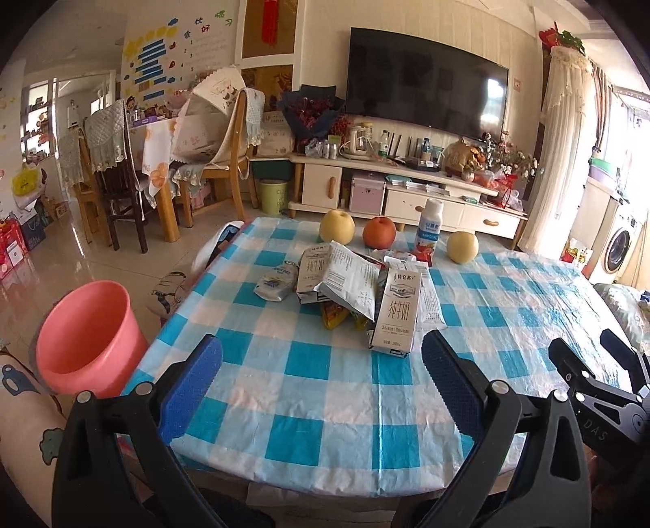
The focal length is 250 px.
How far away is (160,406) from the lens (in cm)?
5.6

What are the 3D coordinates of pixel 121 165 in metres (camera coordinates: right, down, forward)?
(-1.092, -0.547, 0.950)

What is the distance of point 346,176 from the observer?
1580 millimetres

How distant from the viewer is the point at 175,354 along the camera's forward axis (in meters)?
0.29

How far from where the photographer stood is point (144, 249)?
1272 millimetres

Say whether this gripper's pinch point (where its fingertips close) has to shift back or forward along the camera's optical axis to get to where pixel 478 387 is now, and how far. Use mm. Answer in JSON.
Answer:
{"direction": "back", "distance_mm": 66}

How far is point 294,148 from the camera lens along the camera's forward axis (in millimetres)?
1583

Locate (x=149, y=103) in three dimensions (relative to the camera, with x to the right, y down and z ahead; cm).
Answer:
(-165.2, -155.9, 158.3)

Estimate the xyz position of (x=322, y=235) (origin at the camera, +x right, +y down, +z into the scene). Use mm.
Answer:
(3, -65, 546)

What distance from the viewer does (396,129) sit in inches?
61.20

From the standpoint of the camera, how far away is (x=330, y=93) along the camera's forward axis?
142.3 cm

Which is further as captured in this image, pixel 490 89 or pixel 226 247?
pixel 490 89

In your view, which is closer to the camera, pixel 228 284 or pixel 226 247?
pixel 228 284

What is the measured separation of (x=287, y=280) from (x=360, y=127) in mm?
1405

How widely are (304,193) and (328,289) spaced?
139.5cm

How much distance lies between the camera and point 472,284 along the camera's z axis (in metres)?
0.47

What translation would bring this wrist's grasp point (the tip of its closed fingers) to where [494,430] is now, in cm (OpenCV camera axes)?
(4.8, 1.1, -8.6)

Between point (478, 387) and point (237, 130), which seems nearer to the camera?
point (478, 387)

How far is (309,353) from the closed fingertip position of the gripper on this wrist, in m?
0.21

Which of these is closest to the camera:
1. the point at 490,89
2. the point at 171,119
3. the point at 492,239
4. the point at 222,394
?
the point at 222,394

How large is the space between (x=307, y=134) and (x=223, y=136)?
54.0 cm

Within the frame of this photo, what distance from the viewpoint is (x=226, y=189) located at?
195.9cm

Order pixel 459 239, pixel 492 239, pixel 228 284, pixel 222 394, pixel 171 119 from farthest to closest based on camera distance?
pixel 492 239
pixel 171 119
pixel 459 239
pixel 228 284
pixel 222 394

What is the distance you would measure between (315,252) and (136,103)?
2699 millimetres

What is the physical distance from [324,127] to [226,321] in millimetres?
1505

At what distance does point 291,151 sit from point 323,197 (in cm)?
39.5

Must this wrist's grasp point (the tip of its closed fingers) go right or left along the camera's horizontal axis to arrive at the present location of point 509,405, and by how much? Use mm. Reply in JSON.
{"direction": "right", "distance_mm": 59}
